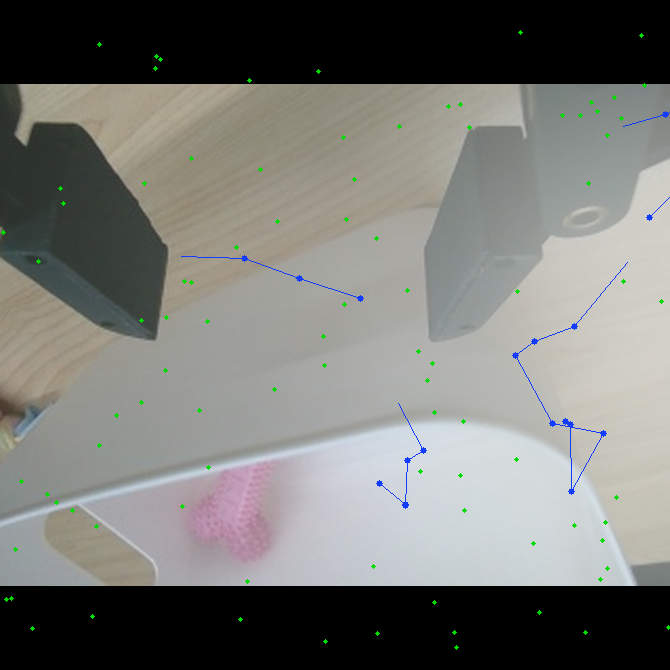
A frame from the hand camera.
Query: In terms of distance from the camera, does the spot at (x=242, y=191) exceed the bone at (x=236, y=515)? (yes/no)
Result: no
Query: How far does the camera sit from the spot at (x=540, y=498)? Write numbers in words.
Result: twenty-four centimetres
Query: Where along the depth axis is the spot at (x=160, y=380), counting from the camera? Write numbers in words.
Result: nineteen centimetres
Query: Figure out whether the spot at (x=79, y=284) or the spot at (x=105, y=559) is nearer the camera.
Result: the spot at (x=79, y=284)
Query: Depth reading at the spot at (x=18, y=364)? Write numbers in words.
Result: thirty-three centimetres
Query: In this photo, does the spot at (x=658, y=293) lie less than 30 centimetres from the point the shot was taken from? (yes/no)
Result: yes
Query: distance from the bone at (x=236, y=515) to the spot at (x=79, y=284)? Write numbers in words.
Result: twenty-six centimetres
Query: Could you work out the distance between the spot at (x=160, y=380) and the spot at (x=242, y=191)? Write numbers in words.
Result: ten centimetres
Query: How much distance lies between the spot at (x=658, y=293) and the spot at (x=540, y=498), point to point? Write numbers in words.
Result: twelve centimetres
